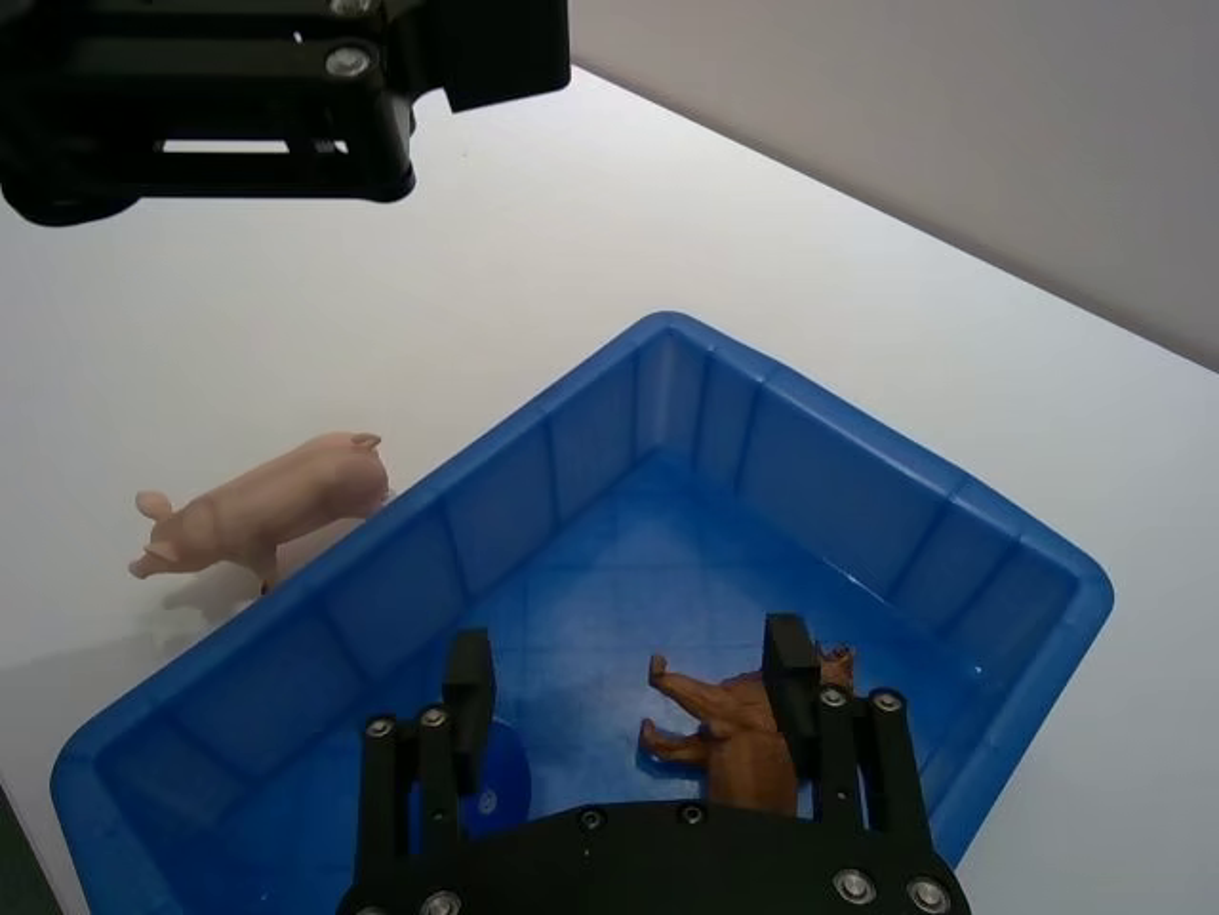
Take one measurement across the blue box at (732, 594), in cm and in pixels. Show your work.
Real size ≈ 25.9 cm
Endpoints: (212, 636), (1096, 565)
Size in the image = √((1096 - 212)² + (636 - 565)²) = 887 px
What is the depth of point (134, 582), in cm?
30.4
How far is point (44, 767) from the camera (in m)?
0.262
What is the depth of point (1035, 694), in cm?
20.2
